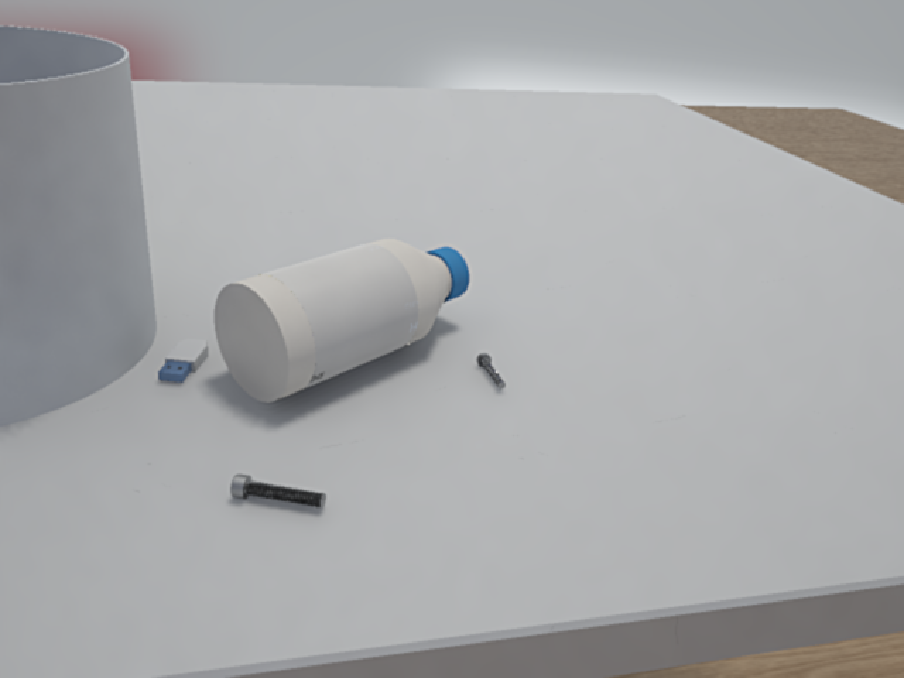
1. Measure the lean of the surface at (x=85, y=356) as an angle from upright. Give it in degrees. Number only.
0
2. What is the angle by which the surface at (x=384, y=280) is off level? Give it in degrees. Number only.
44
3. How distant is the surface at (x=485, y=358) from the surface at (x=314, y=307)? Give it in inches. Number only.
4
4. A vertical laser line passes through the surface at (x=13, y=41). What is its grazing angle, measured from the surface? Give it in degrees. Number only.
0
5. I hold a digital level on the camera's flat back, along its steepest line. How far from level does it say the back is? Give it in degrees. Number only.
63
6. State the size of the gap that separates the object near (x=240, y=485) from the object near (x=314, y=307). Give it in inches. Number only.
2
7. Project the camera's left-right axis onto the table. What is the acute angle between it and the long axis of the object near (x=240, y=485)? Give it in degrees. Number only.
10
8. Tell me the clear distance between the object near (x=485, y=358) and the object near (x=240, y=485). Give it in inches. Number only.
5
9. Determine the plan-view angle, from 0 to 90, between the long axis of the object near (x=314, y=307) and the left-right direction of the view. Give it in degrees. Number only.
48
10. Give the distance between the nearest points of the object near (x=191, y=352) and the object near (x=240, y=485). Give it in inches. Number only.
3
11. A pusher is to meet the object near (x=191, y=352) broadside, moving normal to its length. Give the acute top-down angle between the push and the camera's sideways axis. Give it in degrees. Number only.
3
